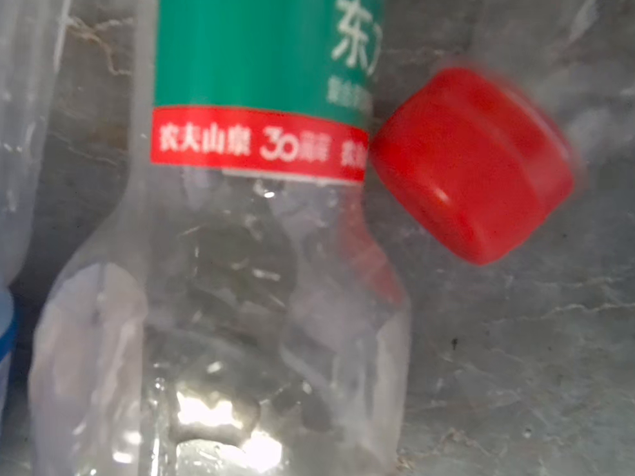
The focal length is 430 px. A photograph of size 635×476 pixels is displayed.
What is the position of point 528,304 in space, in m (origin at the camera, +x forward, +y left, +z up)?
(0.127, -0.053, -0.017)

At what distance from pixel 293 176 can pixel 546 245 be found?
85 mm

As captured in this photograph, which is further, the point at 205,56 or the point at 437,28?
the point at 437,28

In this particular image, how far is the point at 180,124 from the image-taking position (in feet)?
0.202

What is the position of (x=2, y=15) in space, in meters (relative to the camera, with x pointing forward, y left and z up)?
(0.091, 0.072, 0.048)

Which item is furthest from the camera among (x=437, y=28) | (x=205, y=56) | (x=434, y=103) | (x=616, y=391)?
(x=616, y=391)

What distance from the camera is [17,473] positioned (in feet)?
0.357

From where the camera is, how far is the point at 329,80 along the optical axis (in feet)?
0.214

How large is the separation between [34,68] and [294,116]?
73mm

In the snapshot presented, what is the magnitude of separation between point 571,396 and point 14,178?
158 millimetres

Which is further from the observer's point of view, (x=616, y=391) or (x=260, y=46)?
(x=616, y=391)

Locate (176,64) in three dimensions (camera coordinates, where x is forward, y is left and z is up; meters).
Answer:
(0.062, 0.021, 0.024)

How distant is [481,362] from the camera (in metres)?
0.128

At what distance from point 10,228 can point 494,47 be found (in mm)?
123

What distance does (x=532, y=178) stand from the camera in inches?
3.17

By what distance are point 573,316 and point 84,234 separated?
0.425 feet

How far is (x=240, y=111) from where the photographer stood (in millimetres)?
61

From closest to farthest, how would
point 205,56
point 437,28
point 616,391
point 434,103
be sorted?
point 205,56, point 434,103, point 437,28, point 616,391

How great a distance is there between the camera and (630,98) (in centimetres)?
12.1

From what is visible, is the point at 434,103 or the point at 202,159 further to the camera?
the point at 434,103

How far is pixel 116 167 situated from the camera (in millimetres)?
101

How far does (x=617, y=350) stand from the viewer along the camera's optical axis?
134 millimetres

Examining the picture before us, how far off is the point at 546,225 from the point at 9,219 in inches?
5.34
